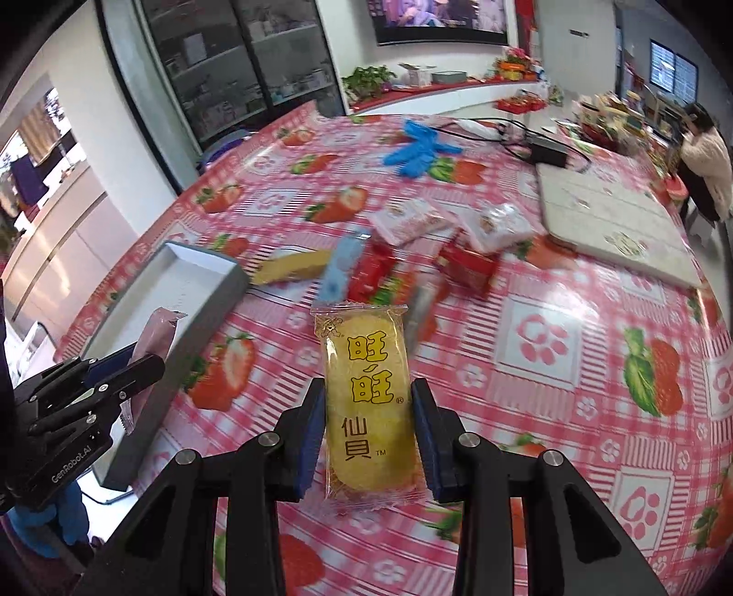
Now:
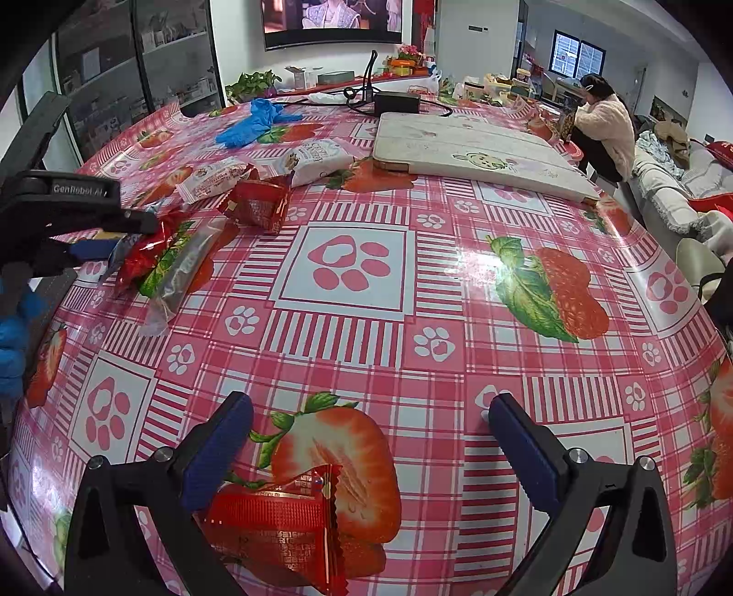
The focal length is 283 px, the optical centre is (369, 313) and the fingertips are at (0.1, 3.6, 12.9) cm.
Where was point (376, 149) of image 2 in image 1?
[549, 221]
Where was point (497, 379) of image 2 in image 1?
[613, 435]
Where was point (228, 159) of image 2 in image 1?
[412, 195]
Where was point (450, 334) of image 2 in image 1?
[595, 403]
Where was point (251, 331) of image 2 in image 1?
[480, 385]
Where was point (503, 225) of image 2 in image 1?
[634, 316]
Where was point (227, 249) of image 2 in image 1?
[446, 306]
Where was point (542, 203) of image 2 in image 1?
[660, 292]
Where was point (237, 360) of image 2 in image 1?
[470, 406]
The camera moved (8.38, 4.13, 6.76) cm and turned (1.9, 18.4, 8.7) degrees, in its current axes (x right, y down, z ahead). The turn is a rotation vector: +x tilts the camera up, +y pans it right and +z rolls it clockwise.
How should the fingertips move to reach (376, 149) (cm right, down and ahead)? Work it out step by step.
In image 1: (549, 221)
Lens distortion: large, but it mostly cancels out here
Without the rotation = (549, 221) rotated by (-1.9, -18.4, -8.7) degrees = (427, 226)
Shift in y = 226 − 149 = 77 px
Pixels from centre = 226 − 313 = -87 px
Depth = (focal length × move down − pixels from centre × move ahead) / shift = (283 × 4.13 − (-87) × 6.76) / 77 = (1168.79 − (-588.12)) / 77 = 1756.91 / 77 = 22.8 cm
Right of the camera ≈ 0.7 cm
Down from the camera ≈ -15.0 cm
Offset = (right, down, depth) − fingertips = (0.7, -15.0, 22.8) − (0.1, 3.6, 12.9) = (0.6, -18.6, 9.9) cm
Would closing now pinch that exact spot? no
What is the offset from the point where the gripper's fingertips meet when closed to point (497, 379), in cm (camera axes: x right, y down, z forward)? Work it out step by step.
In image 1: (613, 435)
Lens distortion: too large to triangulate
Depth by eye ≈ 11.9 cm
Right of the camera ≈ 5.9 cm
Down from the camera ≈ 3.0 cm
Offset = (right, down, depth) − fingertips = (5.9, 3.0, 11.9) − (0.1, 3.6, 12.9) = (5.8, -0.6, -1.0) cm
Would closing now pinch that exact spot? no
